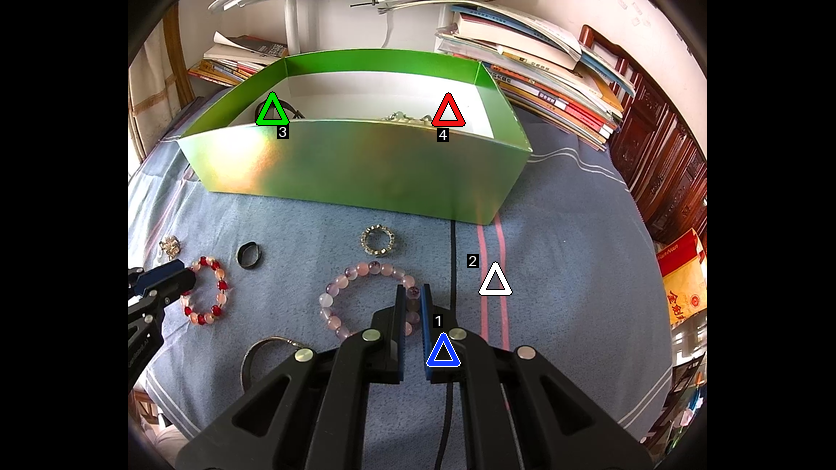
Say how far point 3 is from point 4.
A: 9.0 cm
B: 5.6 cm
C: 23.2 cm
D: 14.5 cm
C
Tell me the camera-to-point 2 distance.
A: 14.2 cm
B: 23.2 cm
A
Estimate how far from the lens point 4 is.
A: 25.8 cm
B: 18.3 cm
A
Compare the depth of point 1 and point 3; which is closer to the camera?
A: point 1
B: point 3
A
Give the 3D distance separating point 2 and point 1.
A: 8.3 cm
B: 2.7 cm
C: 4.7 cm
A
